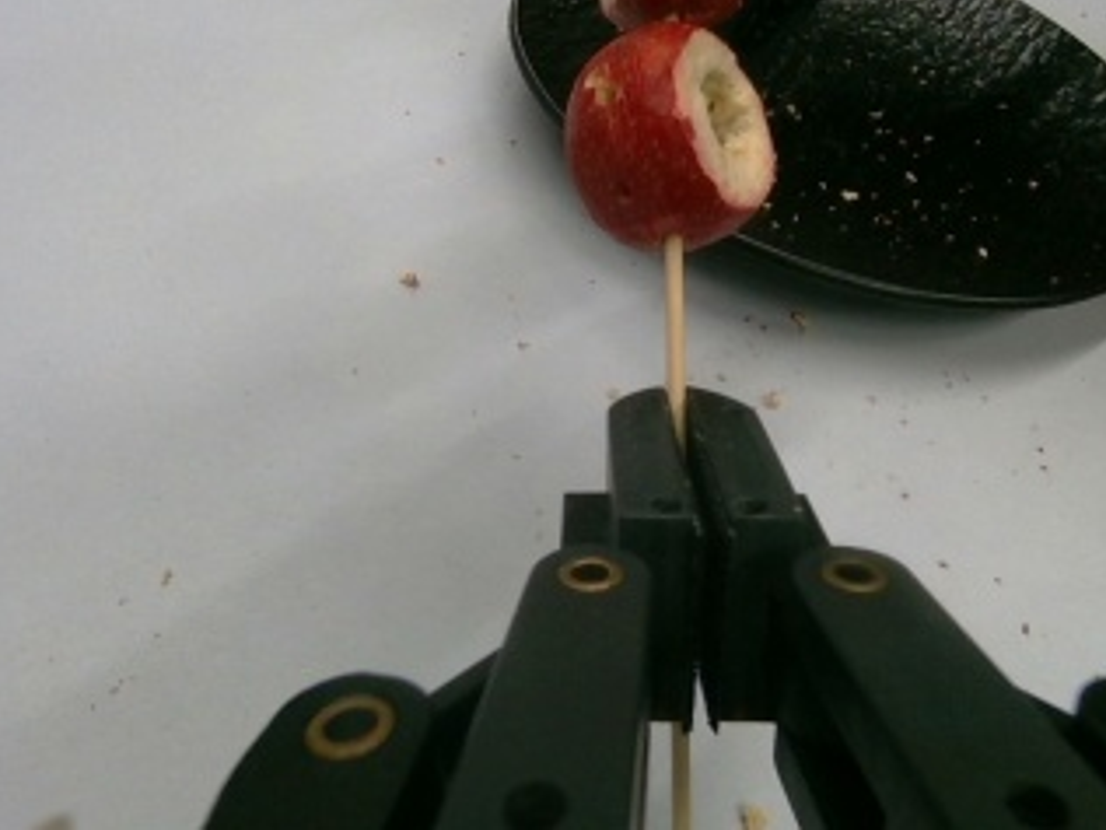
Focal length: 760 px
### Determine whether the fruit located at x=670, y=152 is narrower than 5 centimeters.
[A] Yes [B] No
[A] Yes

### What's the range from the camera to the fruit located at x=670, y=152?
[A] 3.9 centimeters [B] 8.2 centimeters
[B] 8.2 centimeters

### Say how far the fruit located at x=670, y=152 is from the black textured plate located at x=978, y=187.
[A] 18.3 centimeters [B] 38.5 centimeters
[A] 18.3 centimeters

